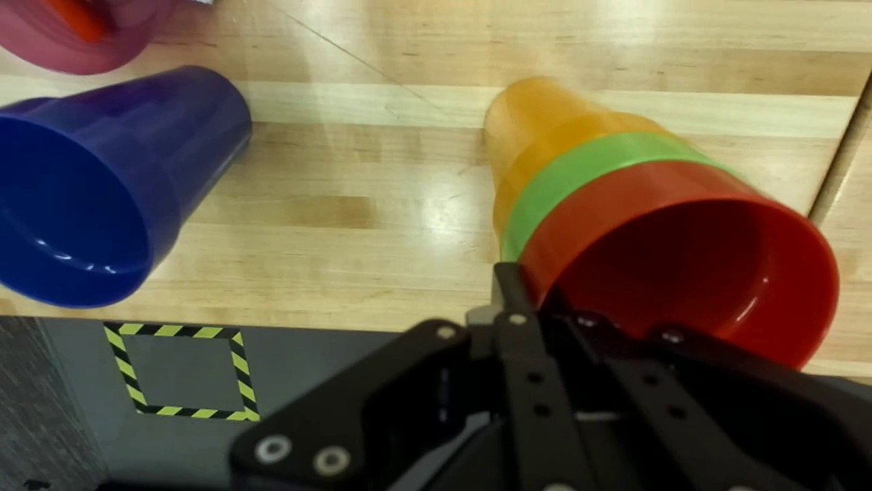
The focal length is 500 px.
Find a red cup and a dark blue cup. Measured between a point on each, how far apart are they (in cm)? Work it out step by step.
Red cup: pixel (664, 247), depth ≈ 20.0 cm
Dark blue cup: pixel (119, 151), depth ≈ 19.8 cm
Offset in the image plane ≈ 22.0 cm
Depth offset = 20.0 − 19.8 = 0.2 cm
Total distance = √(offset in the image plane² + depth offset²) = √(22.0² + 0.2²) = 22.0 cm
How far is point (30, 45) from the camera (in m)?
0.272
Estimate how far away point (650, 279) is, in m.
0.200
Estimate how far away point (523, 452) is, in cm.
7.7
